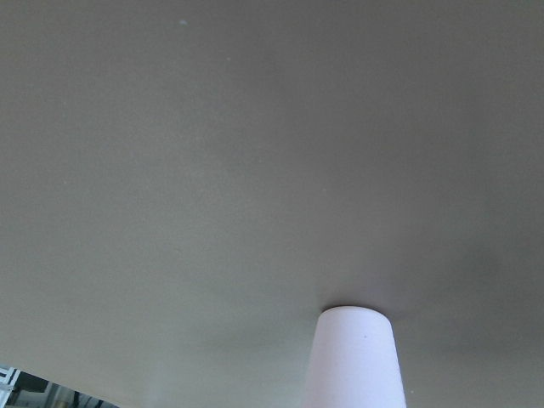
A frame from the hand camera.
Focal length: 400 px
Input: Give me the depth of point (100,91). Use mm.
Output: About 170 millimeters.
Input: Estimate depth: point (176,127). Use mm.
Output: Around 181 millimeters.
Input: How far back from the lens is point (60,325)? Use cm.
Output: 45.5 centimeters or so.
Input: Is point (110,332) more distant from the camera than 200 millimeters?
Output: Yes
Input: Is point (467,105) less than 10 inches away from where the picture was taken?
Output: Yes
